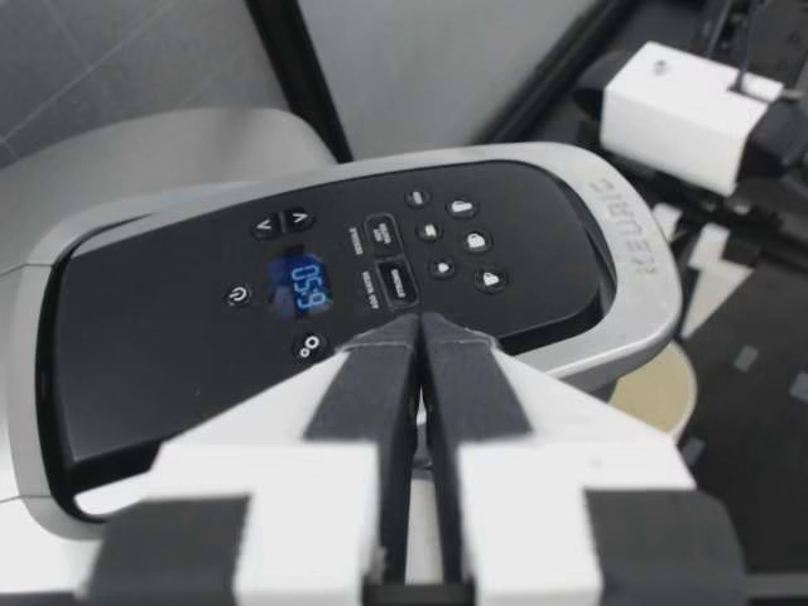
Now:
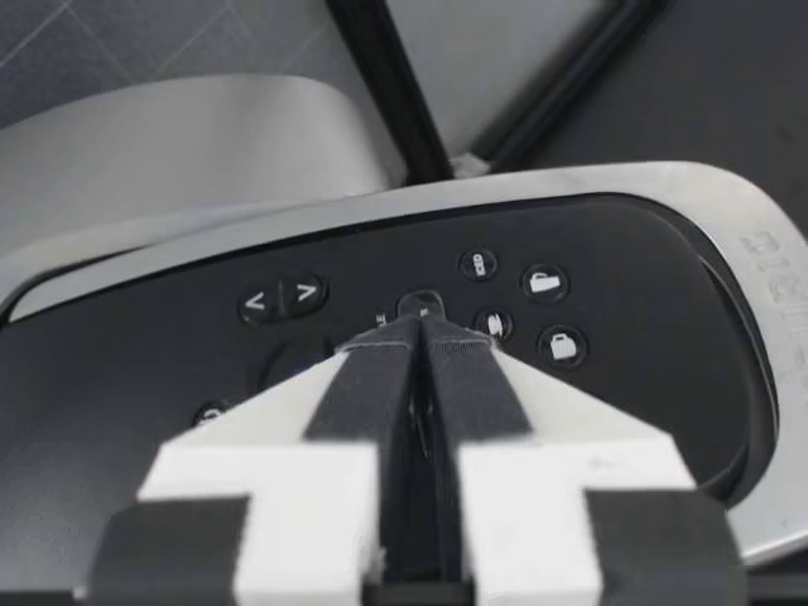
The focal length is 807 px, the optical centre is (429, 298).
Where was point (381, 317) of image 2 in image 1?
[354, 230]
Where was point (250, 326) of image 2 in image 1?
[261, 240]
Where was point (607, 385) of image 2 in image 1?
[506, 262]
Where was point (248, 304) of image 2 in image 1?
[258, 227]
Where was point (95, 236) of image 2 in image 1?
[136, 203]
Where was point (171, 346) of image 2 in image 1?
[202, 257]
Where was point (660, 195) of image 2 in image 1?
[536, 161]
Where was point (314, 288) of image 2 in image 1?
[305, 215]
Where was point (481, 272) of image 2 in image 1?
[419, 202]
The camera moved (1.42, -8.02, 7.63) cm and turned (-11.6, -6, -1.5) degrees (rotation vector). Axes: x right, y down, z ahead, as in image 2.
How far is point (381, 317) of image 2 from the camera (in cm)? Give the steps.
Match in image 1: (354, 230)
Lens distortion: small
With the camera's turn undone = (354, 230) rotated by (11.6, 6, 1.5) degrees = (442, 60)
Parallax in y = 60 - 317 = -257 px
Pixels from centre = 60 - 298 = -238 px
Depth = (focal length · move down - pixels from centre · move ahead) / parallax = (807 · (-8.02) - (-238) · 7.63) / (-257) = (-6472.14 - (-1815.94)) / (-257) = -4656.2 / (-257) = 18.1 cm
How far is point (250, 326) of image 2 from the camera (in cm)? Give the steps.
Match in image 1: (261, 240)
Lens distortion: small
With the camera's turn undone = (261, 240) rotated by (11.6, 6, 1.5) degrees = (347, 70)
Parallax in y = 70 - 326 = -256 px
Pixels from centre = 70 - 298 = -228 px
Depth = (focal length · move down - pixels from centre · move ahead) / parallax = (807 · (-8.02) - (-228) · 7.63) / (-256) = (-6472.14 - (-1739.64)) / (-256) = -4732.5 / (-256) = 18.5 cm
